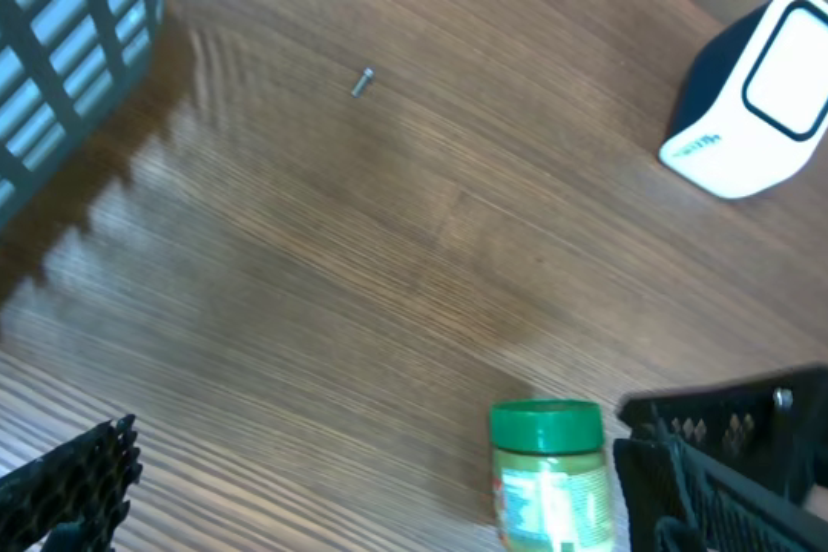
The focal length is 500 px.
the grey basket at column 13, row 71 L/R of the fingertips:
left
fingers to the grey basket forward along the approach axis:
123 millimetres
